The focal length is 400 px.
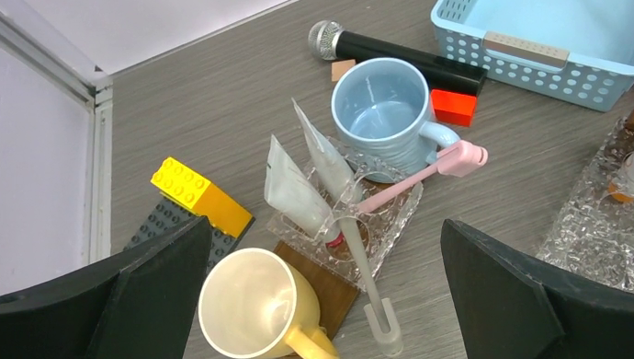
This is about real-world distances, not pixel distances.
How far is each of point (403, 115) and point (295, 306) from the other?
24.5cm

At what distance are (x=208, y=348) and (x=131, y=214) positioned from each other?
0.701 ft

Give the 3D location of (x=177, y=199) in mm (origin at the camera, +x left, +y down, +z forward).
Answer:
(134, 19, 387)

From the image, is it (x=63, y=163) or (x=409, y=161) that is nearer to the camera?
(x=409, y=161)

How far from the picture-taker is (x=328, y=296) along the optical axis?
1.266 feet

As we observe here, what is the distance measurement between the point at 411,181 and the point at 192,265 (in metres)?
0.203

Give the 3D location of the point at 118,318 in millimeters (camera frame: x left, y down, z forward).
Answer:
(43, 30, 87)

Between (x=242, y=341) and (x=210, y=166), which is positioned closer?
(x=242, y=341)

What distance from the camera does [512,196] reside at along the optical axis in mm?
400

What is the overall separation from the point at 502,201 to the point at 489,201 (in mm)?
13

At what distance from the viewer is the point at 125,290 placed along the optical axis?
90 mm

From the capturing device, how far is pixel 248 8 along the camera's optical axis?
0.640m

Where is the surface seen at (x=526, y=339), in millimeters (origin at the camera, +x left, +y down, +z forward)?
(-45, 35, 84)

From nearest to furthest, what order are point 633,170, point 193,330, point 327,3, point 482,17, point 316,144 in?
point 316,144 < point 633,170 < point 193,330 < point 482,17 < point 327,3

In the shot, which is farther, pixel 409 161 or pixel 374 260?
pixel 409 161

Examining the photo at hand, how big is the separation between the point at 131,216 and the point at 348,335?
0.326m

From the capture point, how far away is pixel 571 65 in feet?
1.199

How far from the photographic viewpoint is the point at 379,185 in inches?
15.52

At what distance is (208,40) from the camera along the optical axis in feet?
2.077

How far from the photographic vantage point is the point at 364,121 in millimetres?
442

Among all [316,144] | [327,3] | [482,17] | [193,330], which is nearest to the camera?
[316,144]

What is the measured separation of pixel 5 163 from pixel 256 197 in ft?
1.072

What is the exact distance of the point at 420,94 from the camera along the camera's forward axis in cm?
37.7
